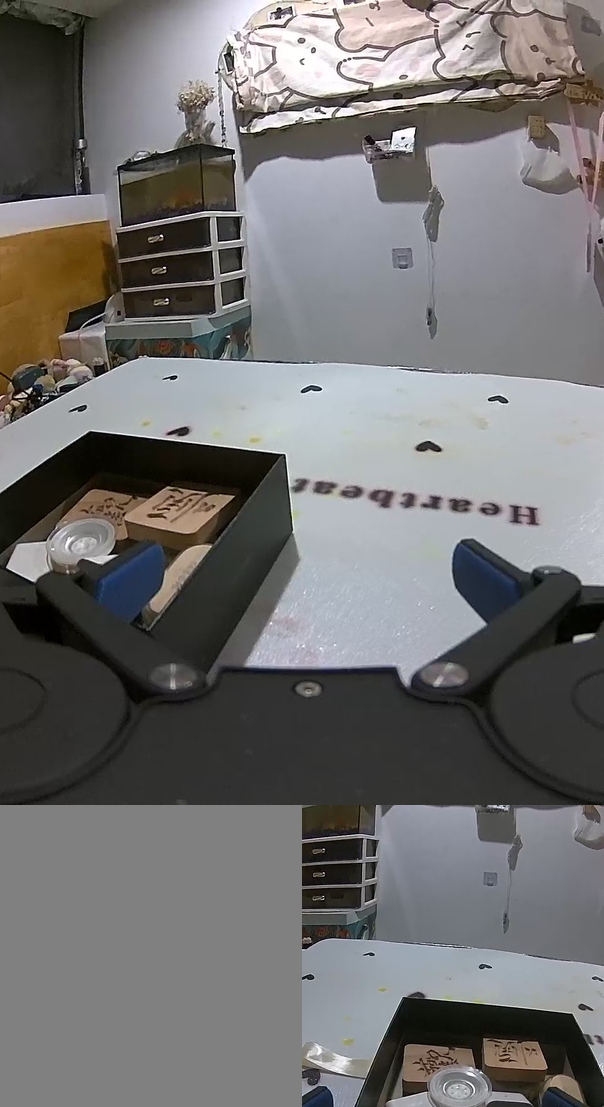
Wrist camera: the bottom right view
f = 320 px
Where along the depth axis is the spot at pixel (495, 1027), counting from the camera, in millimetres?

Roughly 349 mm

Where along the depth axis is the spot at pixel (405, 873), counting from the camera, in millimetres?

Roughly 1300 mm

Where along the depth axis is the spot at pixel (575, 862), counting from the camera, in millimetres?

Roughly 1201 mm

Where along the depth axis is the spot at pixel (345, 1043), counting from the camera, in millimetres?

Roughly 365 mm

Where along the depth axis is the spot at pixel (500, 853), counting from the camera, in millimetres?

Roughly 1234 mm

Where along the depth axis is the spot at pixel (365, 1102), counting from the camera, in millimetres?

Roughly 206 mm

